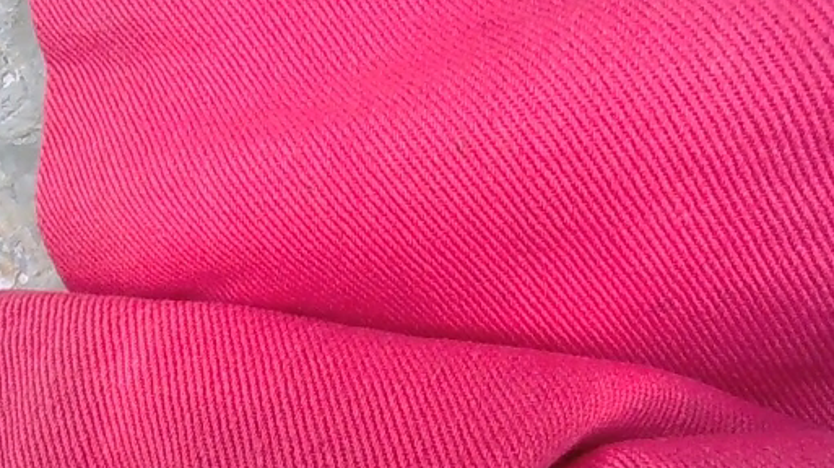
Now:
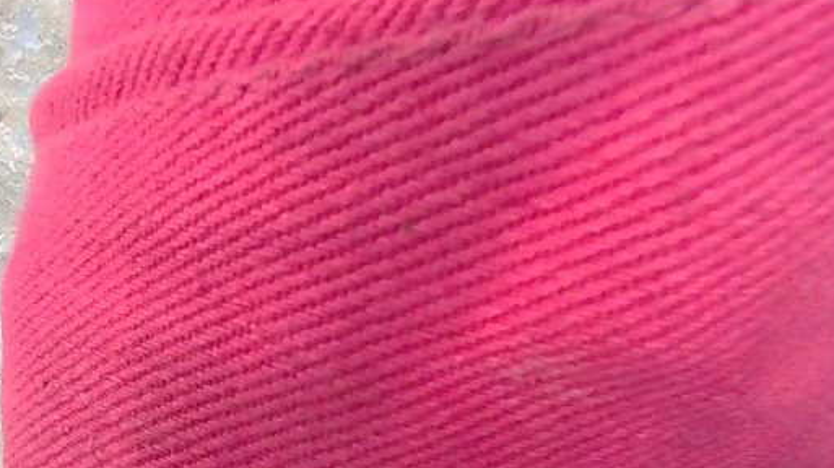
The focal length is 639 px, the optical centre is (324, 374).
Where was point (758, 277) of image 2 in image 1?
out of view
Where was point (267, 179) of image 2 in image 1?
out of view
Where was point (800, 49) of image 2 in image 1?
out of view
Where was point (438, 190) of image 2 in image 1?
out of view
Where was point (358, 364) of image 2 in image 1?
out of view
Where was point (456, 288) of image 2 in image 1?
out of view
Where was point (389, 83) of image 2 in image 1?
out of view
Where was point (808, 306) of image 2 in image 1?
out of view
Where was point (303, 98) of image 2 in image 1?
out of view
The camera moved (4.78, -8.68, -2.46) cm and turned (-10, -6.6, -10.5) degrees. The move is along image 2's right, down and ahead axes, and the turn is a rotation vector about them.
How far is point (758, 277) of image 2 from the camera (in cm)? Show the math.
Same point in image 1: out of view, so can't triangulate
Depth by eye ≈ 6.1 cm
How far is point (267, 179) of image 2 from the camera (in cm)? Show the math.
Same point in image 1: out of view, so can't triangulate
Depth by eye ≈ 6.3 cm
